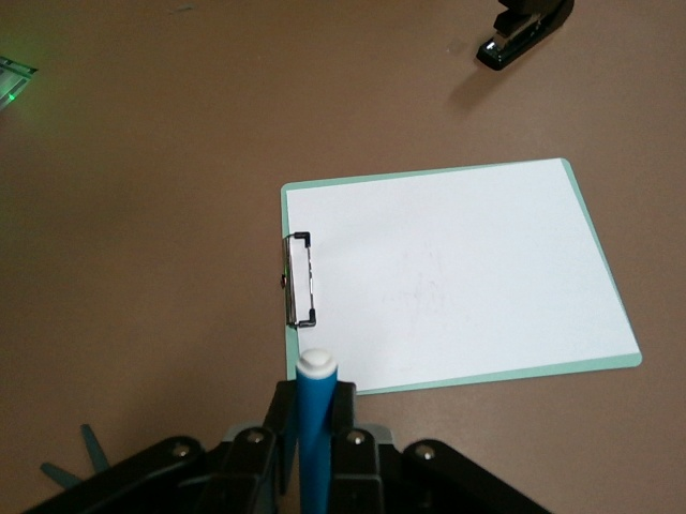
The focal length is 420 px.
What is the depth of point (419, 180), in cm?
43.9
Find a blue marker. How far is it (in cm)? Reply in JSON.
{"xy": [315, 369], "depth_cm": 15.0}
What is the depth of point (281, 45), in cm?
52.9
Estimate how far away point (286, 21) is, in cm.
54.8
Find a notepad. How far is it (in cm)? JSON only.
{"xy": [458, 275], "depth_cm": 39.4}
